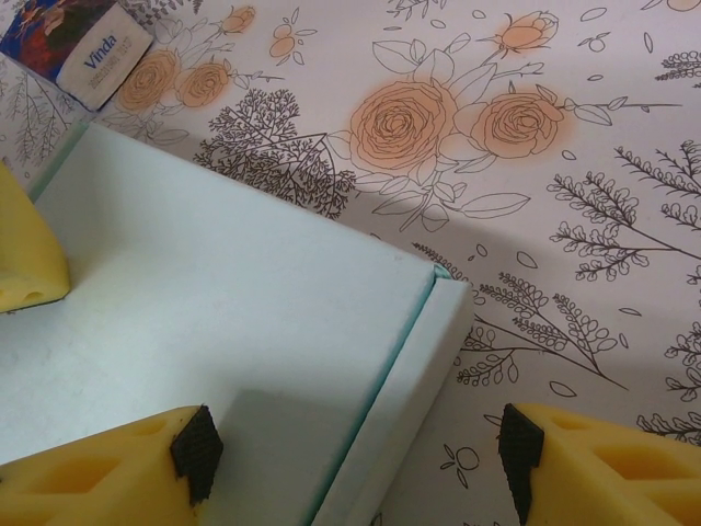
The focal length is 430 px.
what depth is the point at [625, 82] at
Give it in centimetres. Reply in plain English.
From the viewpoint of this photo, the point at [625, 82] is 13.4 cm away.
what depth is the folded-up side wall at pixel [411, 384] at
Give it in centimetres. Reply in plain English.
From the viewpoint of this photo, the folded-up side wall at pixel [411, 384] is 8.6 cm away.
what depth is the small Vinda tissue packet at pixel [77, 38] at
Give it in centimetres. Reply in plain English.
From the viewpoint of this photo, the small Vinda tissue packet at pixel [77, 38] is 20.6 cm away.
